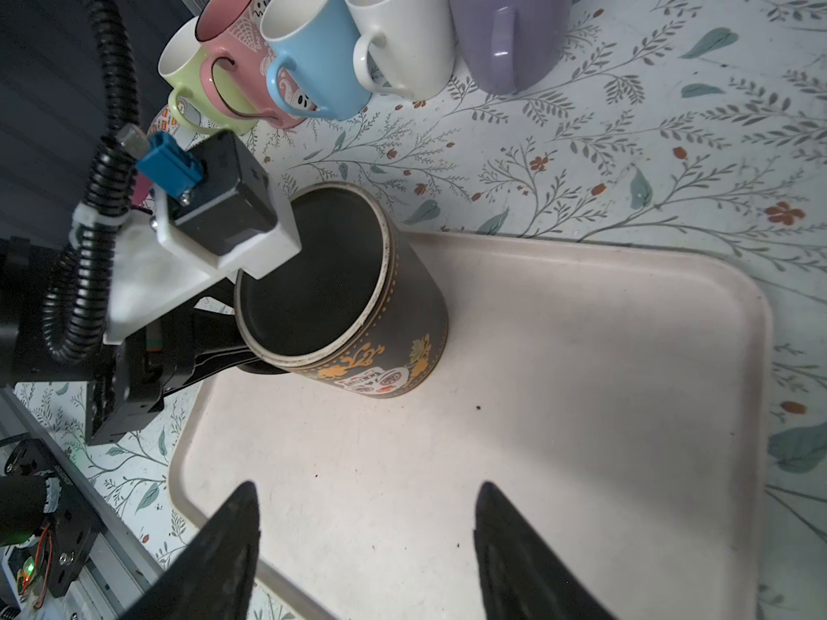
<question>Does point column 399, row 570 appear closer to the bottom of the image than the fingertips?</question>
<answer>yes</answer>
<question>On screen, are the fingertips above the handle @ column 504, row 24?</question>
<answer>no</answer>
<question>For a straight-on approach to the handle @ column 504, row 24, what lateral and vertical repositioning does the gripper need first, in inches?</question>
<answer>right by 3.9 in / up by 5.5 in</answer>
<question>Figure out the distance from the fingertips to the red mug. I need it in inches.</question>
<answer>15.5 in</answer>
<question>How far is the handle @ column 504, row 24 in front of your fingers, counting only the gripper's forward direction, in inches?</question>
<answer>9.1 in</answer>
